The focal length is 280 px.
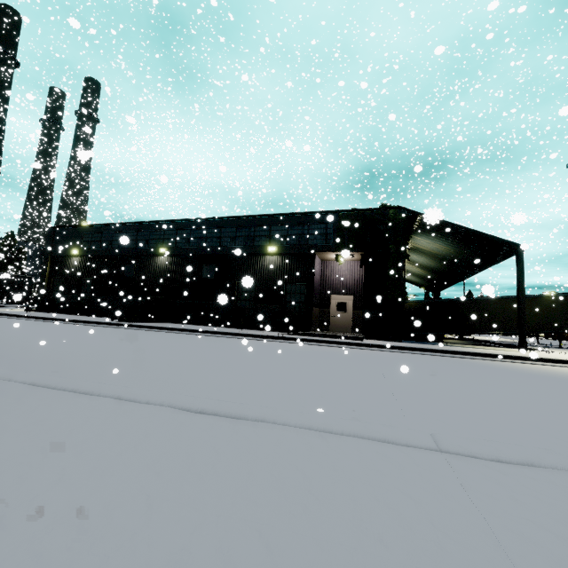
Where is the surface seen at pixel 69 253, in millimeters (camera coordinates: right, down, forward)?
(-19068, -2724, 25266)

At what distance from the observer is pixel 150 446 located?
2057 mm

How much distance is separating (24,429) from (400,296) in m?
16.4

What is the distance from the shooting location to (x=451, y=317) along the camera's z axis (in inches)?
889

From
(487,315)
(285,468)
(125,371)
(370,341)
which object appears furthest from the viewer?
(487,315)

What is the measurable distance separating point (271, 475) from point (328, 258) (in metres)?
18.0

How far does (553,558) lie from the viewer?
49.6 inches

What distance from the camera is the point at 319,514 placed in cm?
146

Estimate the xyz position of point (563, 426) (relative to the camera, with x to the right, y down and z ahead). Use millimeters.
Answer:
(3864, 1972, 3932)

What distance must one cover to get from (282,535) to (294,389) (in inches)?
150

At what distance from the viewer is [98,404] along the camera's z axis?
9.42ft

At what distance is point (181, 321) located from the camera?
2072cm

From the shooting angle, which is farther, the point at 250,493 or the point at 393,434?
the point at 393,434

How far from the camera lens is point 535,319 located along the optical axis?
20875 mm

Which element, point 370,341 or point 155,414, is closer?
point 155,414

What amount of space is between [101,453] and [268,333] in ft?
48.4

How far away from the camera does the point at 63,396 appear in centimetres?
305

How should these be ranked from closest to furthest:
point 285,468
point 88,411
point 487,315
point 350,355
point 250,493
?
point 250,493
point 285,468
point 88,411
point 350,355
point 487,315

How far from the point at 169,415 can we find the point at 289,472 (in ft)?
4.49

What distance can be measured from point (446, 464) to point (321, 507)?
1131 millimetres

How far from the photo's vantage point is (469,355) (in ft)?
40.7

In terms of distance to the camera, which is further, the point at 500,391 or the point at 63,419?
the point at 500,391

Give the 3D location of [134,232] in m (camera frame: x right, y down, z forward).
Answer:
(-12.33, -4.28, 23.42)
